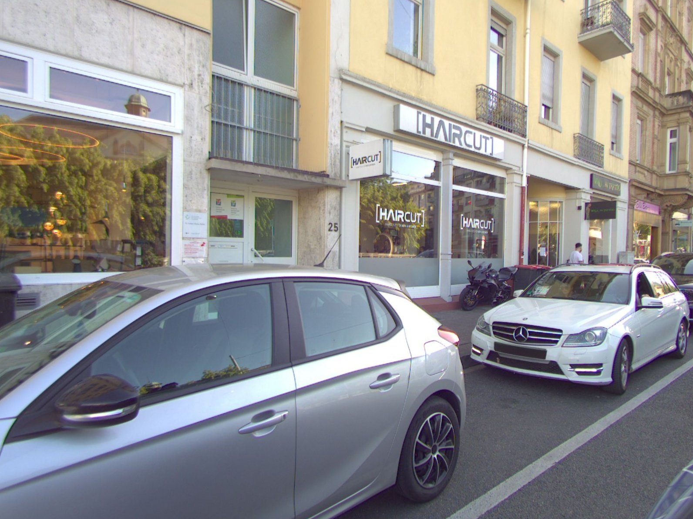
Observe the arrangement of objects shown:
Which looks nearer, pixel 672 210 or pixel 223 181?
pixel 223 181

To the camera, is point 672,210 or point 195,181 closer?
point 195,181

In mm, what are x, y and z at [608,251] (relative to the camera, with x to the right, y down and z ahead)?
(10774, -346, 17735)

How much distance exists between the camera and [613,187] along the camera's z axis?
16.4 m

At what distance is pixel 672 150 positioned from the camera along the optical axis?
828 inches

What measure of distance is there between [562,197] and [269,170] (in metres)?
12.4

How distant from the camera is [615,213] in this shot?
1462cm

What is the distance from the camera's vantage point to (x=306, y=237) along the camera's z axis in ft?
26.8

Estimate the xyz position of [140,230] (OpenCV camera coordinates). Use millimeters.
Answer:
(-3735, -513, 7841)

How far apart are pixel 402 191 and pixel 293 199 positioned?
8526 mm

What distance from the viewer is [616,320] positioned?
16.1 ft

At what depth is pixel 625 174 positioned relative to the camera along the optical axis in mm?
17375

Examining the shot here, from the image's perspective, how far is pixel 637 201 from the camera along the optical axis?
18326mm

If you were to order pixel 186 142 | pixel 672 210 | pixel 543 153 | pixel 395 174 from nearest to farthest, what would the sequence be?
pixel 186 142
pixel 395 174
pixel 543 153
pixel 672 210

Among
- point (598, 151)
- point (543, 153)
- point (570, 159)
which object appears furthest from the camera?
point (598, 151)

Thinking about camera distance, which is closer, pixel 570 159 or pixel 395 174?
pixel 395 174

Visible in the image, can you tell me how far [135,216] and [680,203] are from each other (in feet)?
83.7

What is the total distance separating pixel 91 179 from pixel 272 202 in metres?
5.41

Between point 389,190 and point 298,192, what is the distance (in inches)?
323

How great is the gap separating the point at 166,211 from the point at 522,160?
9.73 metres

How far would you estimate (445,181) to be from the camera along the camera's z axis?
33.2 ft

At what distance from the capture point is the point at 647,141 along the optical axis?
64.1ft

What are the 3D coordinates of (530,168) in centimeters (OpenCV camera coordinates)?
(532, -254, 1247)
